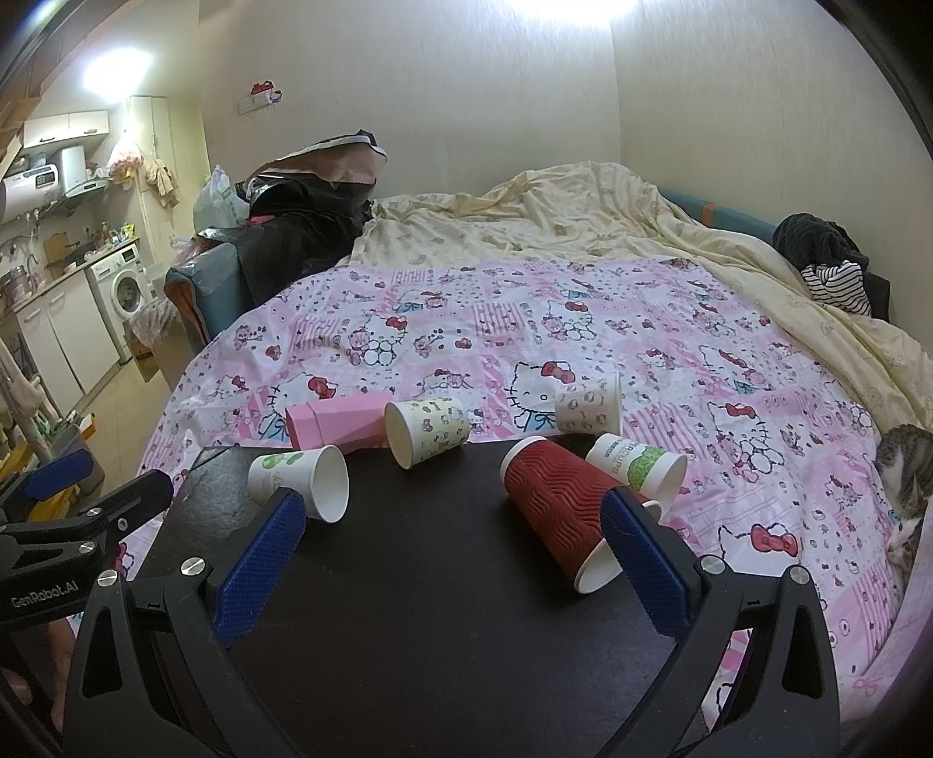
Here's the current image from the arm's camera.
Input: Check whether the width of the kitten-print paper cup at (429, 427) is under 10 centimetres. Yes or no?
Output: Yes
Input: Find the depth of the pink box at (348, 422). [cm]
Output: 35.5 centimetres
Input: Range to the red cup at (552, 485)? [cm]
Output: 25.4 centimetres
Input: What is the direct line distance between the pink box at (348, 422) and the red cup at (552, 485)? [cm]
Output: 21.0 centimetres
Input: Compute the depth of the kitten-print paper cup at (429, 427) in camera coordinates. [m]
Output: 0.338 metres
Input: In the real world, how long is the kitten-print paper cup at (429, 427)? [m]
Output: 0.083 metres
